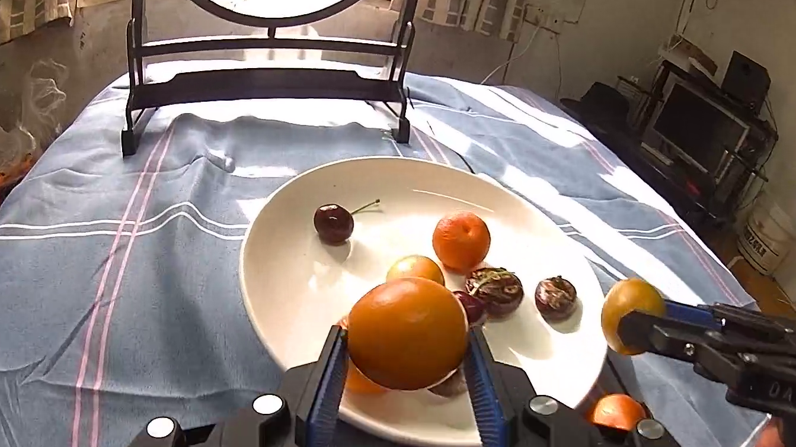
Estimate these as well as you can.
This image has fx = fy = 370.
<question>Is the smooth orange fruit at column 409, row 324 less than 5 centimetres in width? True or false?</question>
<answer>true</answer>
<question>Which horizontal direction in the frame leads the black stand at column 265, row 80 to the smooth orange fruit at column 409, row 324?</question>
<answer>right</answer>
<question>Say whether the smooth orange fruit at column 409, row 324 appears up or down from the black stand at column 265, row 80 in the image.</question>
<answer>down</answer>
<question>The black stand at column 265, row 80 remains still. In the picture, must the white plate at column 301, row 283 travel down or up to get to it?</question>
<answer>up</answer>
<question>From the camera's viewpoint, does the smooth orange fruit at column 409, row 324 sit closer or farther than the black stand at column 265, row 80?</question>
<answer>closer</answer>
